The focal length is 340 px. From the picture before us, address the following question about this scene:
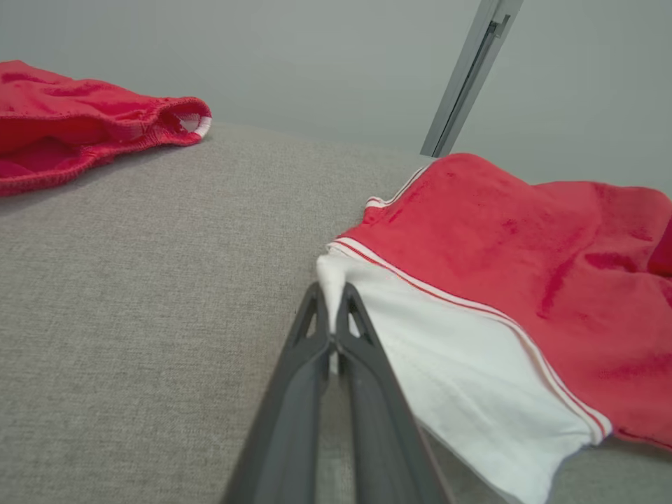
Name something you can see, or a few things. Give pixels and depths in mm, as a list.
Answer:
- white panel (452, 358): 125 mm

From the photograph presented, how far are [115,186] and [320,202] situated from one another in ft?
0.485

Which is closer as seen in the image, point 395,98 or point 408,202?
point 408,202

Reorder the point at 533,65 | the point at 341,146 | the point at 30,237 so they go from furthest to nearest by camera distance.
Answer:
the point at 533,65
the point at 341,146
the point at 30,237

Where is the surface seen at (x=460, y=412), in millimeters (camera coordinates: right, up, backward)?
(45, -57, -118)

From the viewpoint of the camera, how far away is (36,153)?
0.758ft

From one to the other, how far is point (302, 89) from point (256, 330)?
553mm

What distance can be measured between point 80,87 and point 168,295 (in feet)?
0.875

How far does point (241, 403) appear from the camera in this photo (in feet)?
0.502

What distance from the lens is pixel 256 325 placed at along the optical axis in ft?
0.597

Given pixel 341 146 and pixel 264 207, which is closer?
pixel 264 207

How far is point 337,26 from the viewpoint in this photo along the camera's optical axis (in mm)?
562

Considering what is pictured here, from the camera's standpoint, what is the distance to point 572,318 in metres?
0.212

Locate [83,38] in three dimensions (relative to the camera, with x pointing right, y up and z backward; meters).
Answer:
(-0.402, 0.340, -0.546)

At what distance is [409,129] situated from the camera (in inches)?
26.91

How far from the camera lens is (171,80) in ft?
1.961

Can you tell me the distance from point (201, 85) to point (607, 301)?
2.138 ft

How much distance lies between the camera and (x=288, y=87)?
61.9cm
